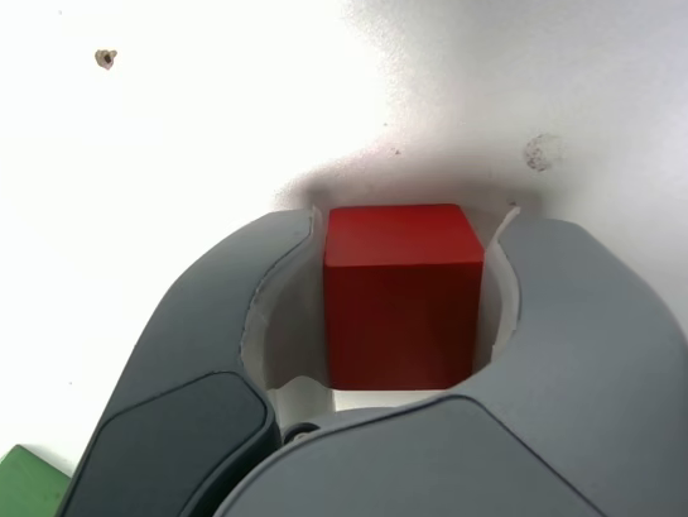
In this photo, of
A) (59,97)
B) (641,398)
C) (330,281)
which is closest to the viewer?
(641,398)

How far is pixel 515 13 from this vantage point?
0.421ft

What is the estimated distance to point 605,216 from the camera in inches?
6.02

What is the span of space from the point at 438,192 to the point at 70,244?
0.124 metres

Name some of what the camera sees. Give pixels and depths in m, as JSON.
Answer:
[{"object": "red cube", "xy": [403, 322], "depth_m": 0.120}]

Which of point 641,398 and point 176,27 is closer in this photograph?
point 641,398

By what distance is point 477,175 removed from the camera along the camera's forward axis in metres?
0.148

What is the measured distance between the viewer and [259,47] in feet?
0.440

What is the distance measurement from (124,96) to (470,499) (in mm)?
139

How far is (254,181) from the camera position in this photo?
0.497ft

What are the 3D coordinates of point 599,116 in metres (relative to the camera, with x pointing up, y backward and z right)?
(0.039, -0.139, 0.071)

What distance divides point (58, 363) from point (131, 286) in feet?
0.172

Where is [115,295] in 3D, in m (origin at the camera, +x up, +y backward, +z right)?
(-0.013, -0.173, -0.082)

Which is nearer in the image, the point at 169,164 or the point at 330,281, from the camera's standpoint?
the point at 330,281

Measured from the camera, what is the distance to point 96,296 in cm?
17.3

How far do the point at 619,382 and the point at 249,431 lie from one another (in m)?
0.048

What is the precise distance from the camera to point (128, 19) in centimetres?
13.2

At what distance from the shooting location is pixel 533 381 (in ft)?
0.213
